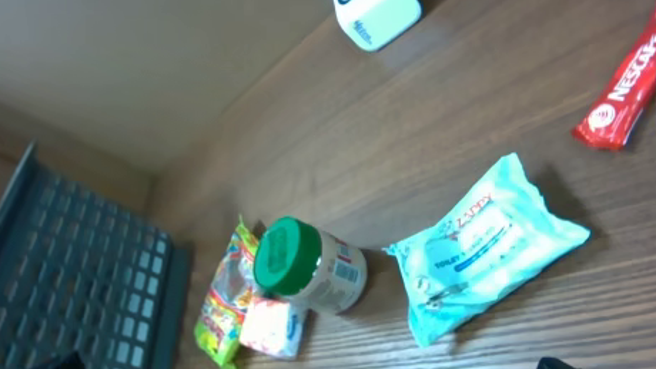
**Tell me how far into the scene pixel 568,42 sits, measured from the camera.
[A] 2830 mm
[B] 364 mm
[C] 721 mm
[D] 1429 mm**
[B]

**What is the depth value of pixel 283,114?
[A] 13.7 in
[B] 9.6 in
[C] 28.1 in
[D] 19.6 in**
[C]

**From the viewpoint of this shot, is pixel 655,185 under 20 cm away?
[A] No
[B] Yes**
[A]

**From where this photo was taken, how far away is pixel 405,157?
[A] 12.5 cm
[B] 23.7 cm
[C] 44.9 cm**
[C]

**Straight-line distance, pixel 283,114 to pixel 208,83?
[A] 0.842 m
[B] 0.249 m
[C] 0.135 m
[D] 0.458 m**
[B]

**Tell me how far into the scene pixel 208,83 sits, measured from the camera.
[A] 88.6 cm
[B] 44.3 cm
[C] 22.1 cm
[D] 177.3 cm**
[A]

